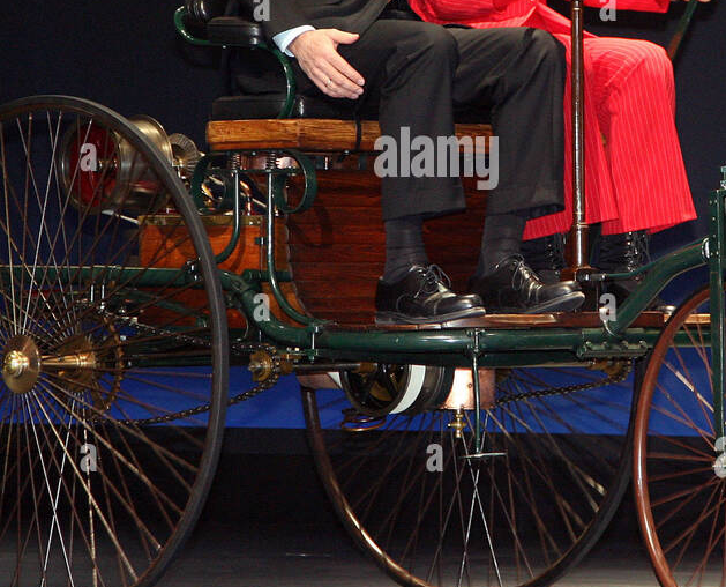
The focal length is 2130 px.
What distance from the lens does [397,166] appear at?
12.4 feet

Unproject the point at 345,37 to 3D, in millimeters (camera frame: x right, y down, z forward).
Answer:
(-32, -465, 3867)

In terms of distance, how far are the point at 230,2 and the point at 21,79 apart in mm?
2477

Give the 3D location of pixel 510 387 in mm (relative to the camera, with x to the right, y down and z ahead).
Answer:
(336, 213, 4847)

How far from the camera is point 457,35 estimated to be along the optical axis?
3845 mm

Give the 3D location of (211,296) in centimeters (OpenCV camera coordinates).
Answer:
(-26, 0, 370)

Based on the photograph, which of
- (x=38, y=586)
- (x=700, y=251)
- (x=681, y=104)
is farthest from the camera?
(x=681, y=104)

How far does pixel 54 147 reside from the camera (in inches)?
163

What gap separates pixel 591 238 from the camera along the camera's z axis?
13.4ft

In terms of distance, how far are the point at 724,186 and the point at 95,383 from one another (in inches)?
50.2

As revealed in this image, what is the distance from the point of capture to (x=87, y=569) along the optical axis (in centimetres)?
508

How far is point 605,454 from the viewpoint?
234 inches

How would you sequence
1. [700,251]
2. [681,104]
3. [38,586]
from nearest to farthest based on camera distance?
[700,251], [38,586], [681,104]

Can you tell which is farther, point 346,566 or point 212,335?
point 346,566

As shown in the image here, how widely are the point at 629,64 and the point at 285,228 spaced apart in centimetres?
72

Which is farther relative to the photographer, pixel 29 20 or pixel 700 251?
pixel 29 20

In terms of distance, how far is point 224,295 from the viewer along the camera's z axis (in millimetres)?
3957

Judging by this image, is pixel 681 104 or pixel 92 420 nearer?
pixel 92 420

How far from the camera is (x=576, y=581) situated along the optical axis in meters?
4.95

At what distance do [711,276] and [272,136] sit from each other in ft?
2.75

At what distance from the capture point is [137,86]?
6.42 meters

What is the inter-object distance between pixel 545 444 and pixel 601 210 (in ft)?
6.65

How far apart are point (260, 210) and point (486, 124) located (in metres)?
0.46
